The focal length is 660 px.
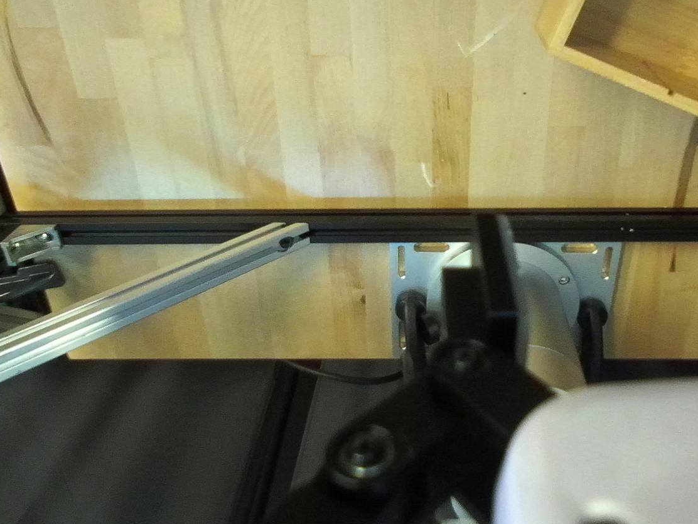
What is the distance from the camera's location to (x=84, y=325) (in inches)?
17.12

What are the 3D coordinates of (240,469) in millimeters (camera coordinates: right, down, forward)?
(-154, 299, 997)

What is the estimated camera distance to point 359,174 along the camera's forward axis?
0.503m

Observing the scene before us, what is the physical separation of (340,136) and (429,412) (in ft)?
1.293

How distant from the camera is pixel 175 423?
3.484ft

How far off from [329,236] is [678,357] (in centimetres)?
33.2

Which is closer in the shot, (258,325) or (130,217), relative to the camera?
(130,217)

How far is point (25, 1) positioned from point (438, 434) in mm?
466

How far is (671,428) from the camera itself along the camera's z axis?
8.2 centimetres

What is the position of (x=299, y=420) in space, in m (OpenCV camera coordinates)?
(-0.074, 0.245, 1.055)

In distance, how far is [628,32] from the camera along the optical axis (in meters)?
0.414

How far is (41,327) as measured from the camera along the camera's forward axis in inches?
16.79

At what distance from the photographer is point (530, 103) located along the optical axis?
0.457m

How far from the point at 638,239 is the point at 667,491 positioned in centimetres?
45.8

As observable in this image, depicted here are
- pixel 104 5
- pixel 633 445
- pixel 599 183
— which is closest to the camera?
pixel 633 445

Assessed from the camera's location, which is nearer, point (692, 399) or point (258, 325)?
point (692, 399)

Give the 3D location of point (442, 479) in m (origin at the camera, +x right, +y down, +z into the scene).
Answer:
(0.016, 0.037, 0.113)

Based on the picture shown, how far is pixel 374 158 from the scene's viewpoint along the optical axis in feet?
1.622

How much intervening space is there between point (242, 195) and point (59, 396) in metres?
0.730

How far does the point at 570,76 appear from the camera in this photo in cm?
44.3

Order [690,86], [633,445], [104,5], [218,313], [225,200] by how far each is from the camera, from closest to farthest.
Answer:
[633,445] → [690,86] → [104,5] → [225,200] → [218,313]

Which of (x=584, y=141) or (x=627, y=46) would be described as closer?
(x=627, y=46)

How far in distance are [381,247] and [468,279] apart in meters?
0.387
